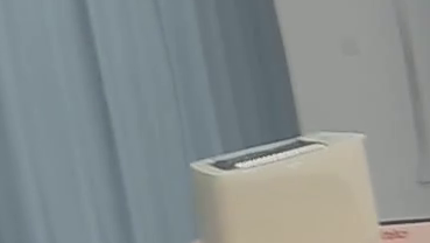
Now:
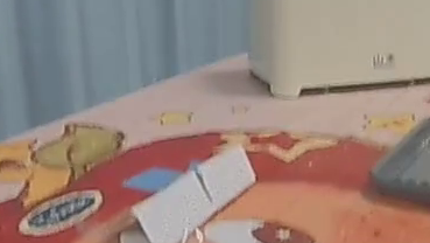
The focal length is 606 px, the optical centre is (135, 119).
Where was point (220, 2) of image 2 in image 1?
[162, 163]
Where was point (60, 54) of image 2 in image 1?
[28, 242]
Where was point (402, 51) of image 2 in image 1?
[326, 241]
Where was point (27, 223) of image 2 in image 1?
out of view
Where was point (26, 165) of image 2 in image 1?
out of view
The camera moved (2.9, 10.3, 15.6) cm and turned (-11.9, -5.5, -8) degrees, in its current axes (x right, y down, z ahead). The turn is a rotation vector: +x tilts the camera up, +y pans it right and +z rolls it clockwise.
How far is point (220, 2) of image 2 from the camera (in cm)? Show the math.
Same point in image 1: (162, 163)
Lens distortion: small
Without the rotation = (162, 163) rotated by (11.9, 5.5, 8) degrees = (223, 44)
Shift in y = 44 − 2 = 42 px
Pixels from centre = 44 − 119 = -75 px
Depth = (focal length × move down − pixels from centre × move ahead) / shift = (606 × 10.3 − (-75) × 15.6) / 42 = (6241.8 − (-1170)) / 42 = 7411.8 / 42 = 176.5 cm
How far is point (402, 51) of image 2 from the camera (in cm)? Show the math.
Same point in image 1: (326, 241)
Lens distortion: too large to triangulate
Estimated depth ≈ 59.0 cm
